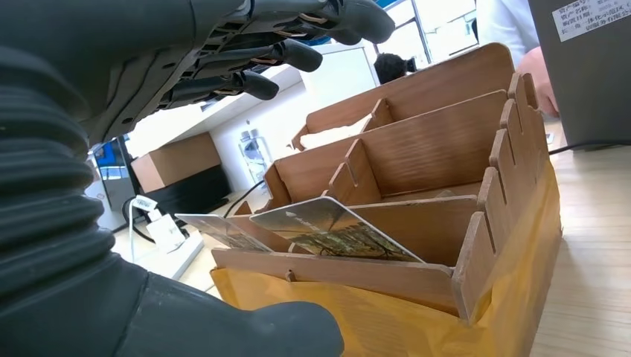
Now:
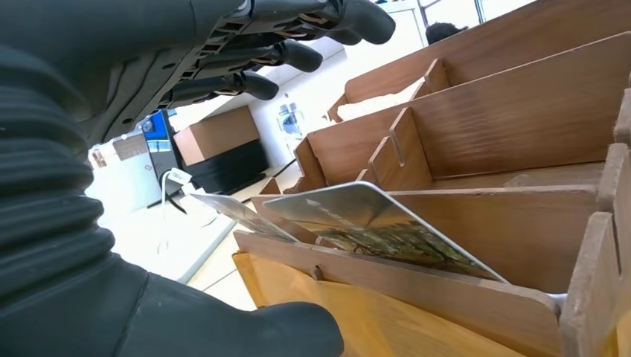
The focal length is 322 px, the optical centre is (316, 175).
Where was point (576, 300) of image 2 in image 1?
[461, 266]
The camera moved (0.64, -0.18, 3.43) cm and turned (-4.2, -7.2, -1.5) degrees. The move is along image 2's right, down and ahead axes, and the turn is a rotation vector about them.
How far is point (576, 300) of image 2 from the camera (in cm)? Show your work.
Same point in image 1: (461, 266)
Lens distortion: small
Corrected for the turn = (461, 266) rotated by (4.2, 7.2, 1.5) degrees = (507, 251)
Disparity in x = 507 - 576 = -69 px
Pixels from centre = 507 - 316 = 191 px
Depth = (focal length · move right - pixels from centre · move ahead) / disparity = (322 · 0.64 - 191 · 3.43) / (-69) = (206.08 - 655.13) / (-69) = -449.05 / (-69) = 6.5 cm
